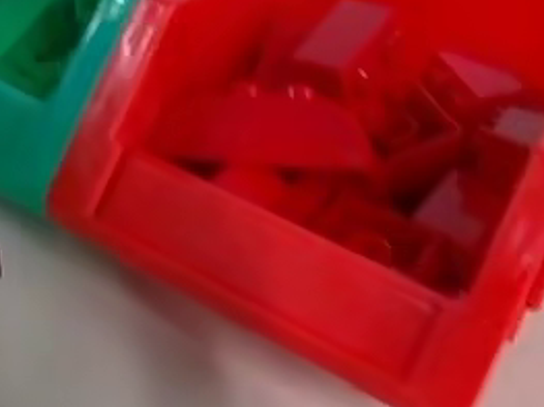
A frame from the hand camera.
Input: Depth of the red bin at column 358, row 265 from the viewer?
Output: 19 centimetres
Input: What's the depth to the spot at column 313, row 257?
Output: 20 centimetres
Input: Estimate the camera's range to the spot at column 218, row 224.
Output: 20 centimetres
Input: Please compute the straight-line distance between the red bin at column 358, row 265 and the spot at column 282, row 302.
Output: 2 centimetres
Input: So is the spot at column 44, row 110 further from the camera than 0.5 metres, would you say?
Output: no
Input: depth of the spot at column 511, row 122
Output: 26 centimetres
